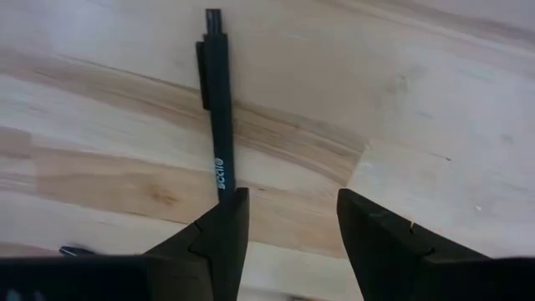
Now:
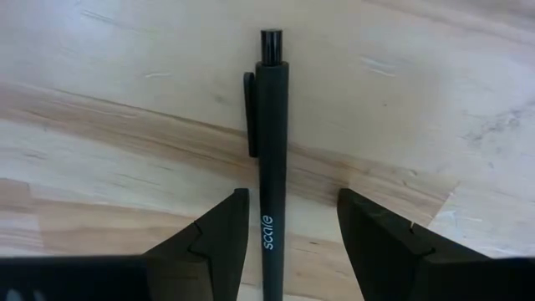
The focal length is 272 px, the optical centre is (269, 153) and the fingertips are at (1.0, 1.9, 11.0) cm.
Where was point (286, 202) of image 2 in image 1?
[234, 151]
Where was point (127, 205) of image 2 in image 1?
[109, 153]
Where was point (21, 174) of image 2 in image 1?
[25, 124]
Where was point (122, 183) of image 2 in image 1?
[105, 133]
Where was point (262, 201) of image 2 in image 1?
[212, 146]
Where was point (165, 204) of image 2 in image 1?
[140, 152]
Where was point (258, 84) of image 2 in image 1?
[206, 50]
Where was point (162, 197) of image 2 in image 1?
[137, 146]
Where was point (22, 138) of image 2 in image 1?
[27, 93]
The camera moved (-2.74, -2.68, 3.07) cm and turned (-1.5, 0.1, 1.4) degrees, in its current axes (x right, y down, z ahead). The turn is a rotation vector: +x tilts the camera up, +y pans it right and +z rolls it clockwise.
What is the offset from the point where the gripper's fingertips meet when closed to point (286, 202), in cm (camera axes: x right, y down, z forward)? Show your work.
In image 1: (234, 151)
Lens distortion: small
Corrected for the turn = (234, 151) rotated by (1.5, -0.1, -1.4) degrees = (233, 145)
Shift in y = 145 − 202 = -57 px
Pixels from centre = 145 − 153 = -8 px
Depth = (focal length × move down − pixels from centre × move ahead) / shift = (272 × (-2.68) − (-8) × 3.07) / (-57) = (-728.96 − (-24.56)) / (-57) = -704.4 / (-57) = 12.4 cm
Right of the camera = (x − centre x) × depth / focal length = (286 − 269) × 12.4 / 272 = 0.8 cm
Down from the camera = (y − centre y) × depth / focal length = (202 − 153) × 12.4 / 272 = 2.2 cm
From the fingertips = (right, down, depth) − fingertips = (0.8, 2.2, 12.4) − (1.0, 1.9, 11.0) = (-0.2, 0.3, 1.4) cm
Between the fingers? maybe
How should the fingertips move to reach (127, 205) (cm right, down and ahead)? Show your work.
In image 1: (109, 153)
Lens distortion: small
Corrected for the turn = (109, 153) rotated by (1.5, -0.1, -1.4) degrees = (108, 150)
Shift in y = 150 − 205 = -55 px
Pixels from centre = 150 − 153 = -3 px
Depth = (focal length × move down − pixels from centre × move ahead) / shift = (272 × (-2.68) − (-3) × 3.07) / (-55) = (-728.96 − (-9.21)) / (-55) = -719.75 / (-55) = 13.1 cm
Right of the camera = (x − centre x) × depth / focal length = (127 − 269) × 13.1 / 272 = -6.8 cm
Down from the camera = (y − centre y) × depth / focal length = (205 − 153) × 13.1 / 272 = 2.5 cm
From the fingertips = (right, down, depth) − fingertips = (-6.8, 2.5, 13.1) − (1.0, 1.9, 11.0) = (-7.8, 0.6, 2.1) cm
Between the fingers? no
